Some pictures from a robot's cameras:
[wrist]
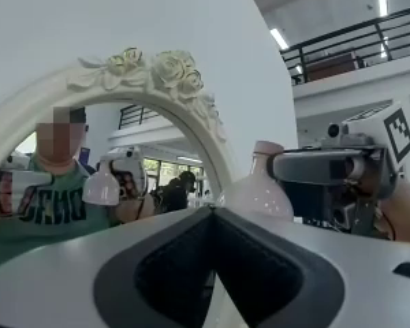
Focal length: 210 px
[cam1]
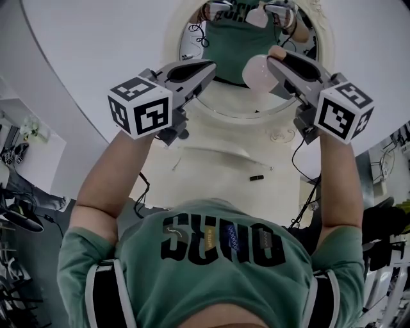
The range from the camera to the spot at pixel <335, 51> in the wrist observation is 297.2 cm.
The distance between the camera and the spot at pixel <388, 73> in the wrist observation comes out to 201.7 cm.
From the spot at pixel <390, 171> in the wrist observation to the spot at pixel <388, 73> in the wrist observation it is 316.4 cm.
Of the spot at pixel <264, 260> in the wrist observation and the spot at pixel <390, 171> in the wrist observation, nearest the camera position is the spot at pixel <264, 260> in the wrist observation.
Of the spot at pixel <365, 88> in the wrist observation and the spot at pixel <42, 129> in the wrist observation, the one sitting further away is the spot at pixel <365, 88> in the wrist observation.
